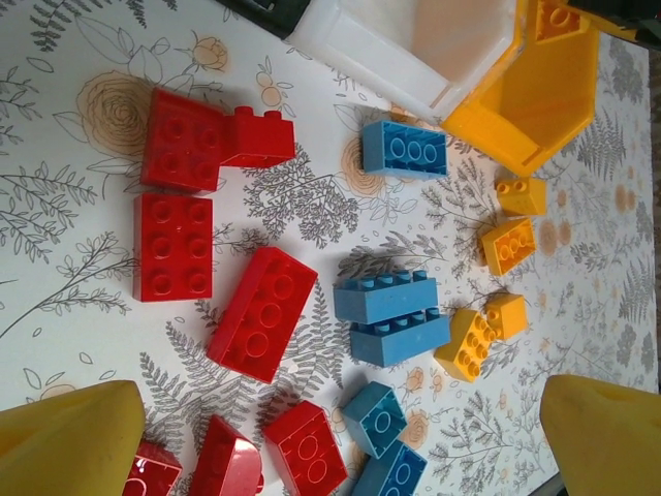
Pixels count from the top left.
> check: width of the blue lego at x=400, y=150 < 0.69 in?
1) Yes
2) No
2
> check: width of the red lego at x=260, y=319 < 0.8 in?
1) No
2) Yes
1
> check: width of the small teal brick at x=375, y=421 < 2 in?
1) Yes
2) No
1
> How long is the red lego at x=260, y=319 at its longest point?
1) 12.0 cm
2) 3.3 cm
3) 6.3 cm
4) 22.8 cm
3
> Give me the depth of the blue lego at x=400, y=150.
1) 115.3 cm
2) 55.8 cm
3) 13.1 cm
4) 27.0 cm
4
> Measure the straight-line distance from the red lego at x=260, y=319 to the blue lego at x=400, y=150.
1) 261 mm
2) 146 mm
2
